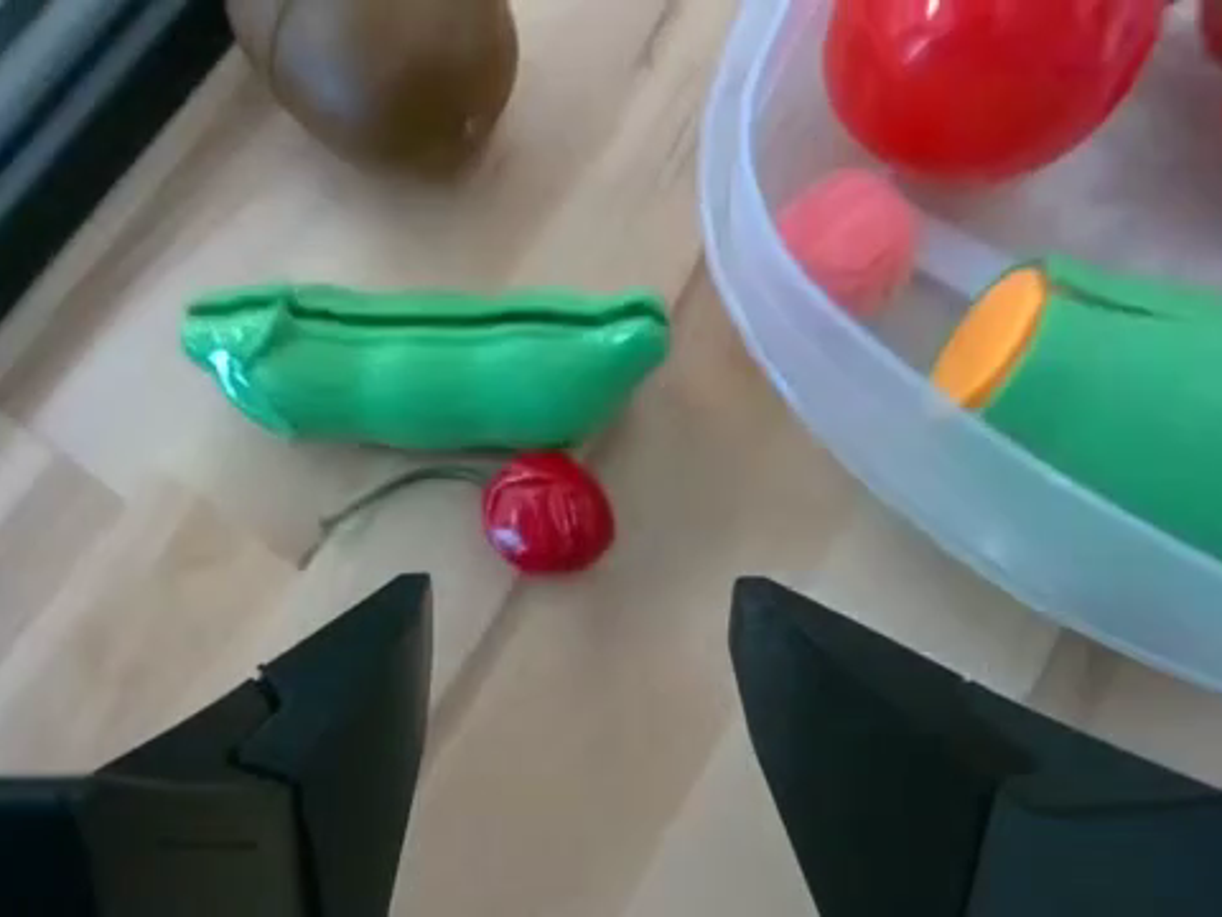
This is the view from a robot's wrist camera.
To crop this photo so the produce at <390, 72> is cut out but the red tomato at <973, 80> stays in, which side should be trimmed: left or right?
Left
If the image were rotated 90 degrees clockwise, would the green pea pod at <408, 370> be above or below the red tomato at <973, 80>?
Above
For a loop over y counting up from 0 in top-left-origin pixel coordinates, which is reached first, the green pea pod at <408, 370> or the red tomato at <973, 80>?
The red tomato
